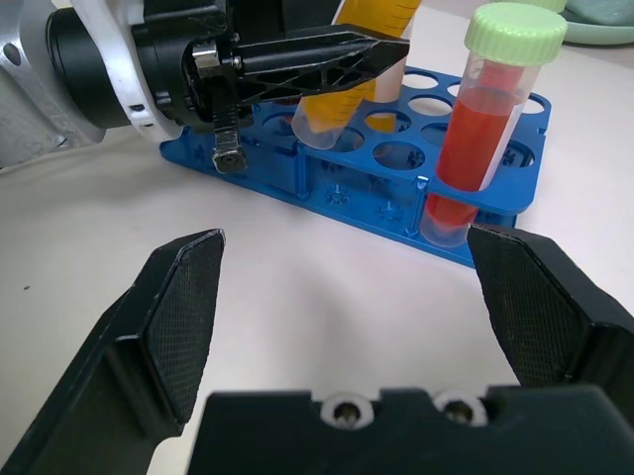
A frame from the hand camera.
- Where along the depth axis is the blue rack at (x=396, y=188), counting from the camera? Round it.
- About 21 cm.
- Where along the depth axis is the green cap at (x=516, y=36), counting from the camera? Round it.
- About 14 cm.
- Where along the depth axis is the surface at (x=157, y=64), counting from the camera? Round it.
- About 14 cm.
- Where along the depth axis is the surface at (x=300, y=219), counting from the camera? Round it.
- About 24 cm.
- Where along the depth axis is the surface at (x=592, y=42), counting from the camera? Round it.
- About 42 cm.
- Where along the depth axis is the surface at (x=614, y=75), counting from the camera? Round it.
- About 38 cm.
